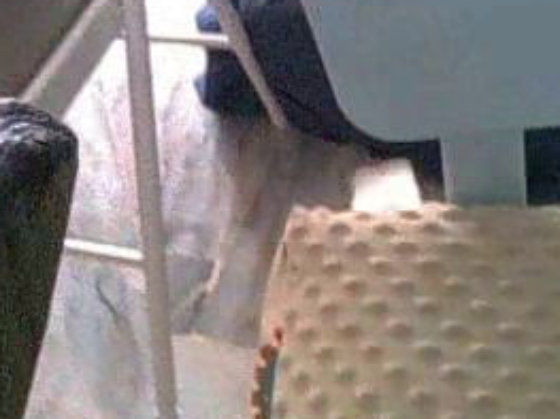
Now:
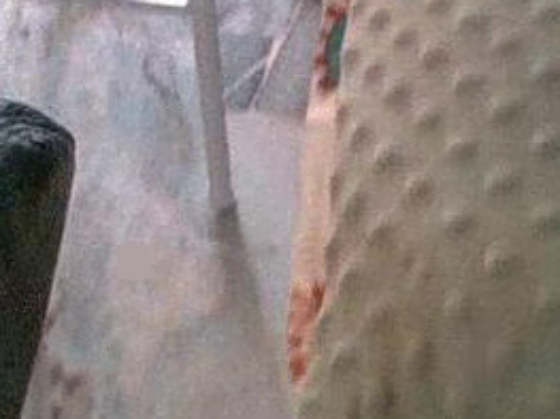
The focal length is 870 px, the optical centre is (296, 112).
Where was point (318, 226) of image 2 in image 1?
out of view
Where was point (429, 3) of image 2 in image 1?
[337, 372]
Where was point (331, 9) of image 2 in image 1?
[265, 353]
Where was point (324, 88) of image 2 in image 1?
out of view
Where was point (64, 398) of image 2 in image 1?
out of view
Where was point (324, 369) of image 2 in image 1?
out of view
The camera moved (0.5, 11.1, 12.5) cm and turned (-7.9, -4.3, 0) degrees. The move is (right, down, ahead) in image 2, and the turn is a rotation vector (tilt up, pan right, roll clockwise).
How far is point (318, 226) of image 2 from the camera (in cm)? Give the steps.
Match in image 1: out of view, so can't triangulate
Depth by eye: about 30.7 cm
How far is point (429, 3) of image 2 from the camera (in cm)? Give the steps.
Match in image 1: (337, 372)
Lens distortion: small
Without the rotation = (337, 372) rotated by (7.9, 4.3, 0) degrees = (401, 247)
Disparity in y = 247 - 3 = 244 px
Pixels from centre = 247 - 112 = 135 px
Depth = (focal length * move down - pixels from centre * move ahead) / disparity = (870 * 11.1 - 135 * 12.5) / 244 = (9657 - 1687.5) / 244 = 7969.5 / 244 = 32.7 cm
